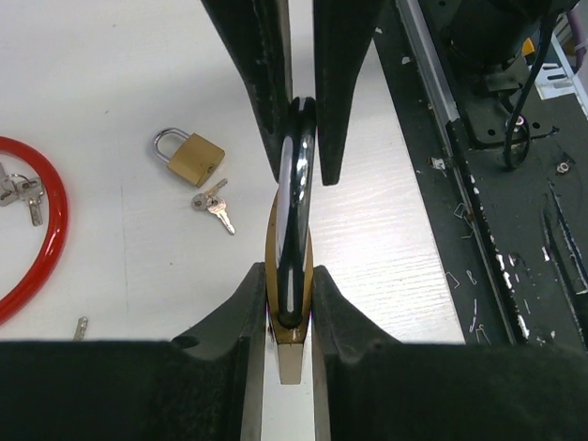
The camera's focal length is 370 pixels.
What's the camera's distance to the spot at (524, 203)? 29.0cm
Guess how far the spot at (301, 91) is from the lens. 32.7cm
Do you think the spot at (297, 264) or the spot at (408, 276) is closer to the camera? the spot at (297, 264)
What's the camera's distance to the spot at (56, 318)? 26.4cm
how far the spot at (249, 123) from the spot at (56, 318) 21.1cm
Check whether the distance from the camera to the spot at (394, 164) is below 20cm. nope
